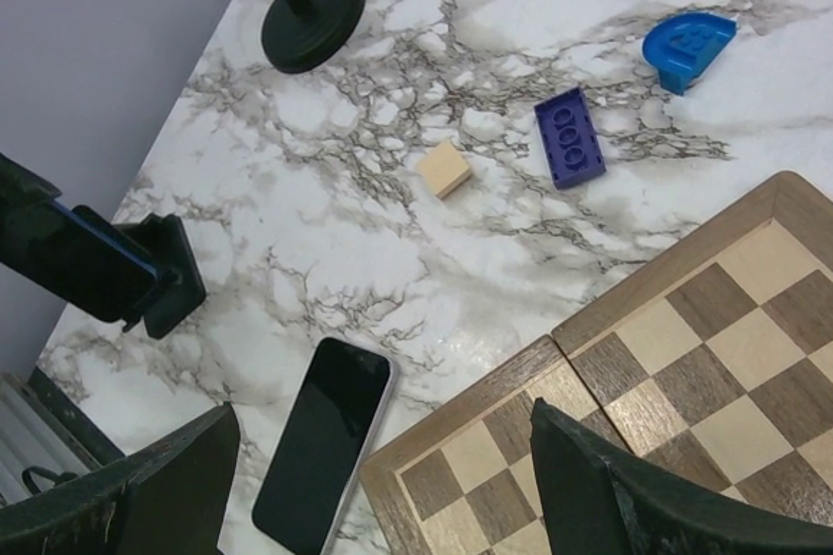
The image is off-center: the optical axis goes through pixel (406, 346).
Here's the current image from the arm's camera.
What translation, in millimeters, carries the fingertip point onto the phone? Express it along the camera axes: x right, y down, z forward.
(-42, 25, 240)
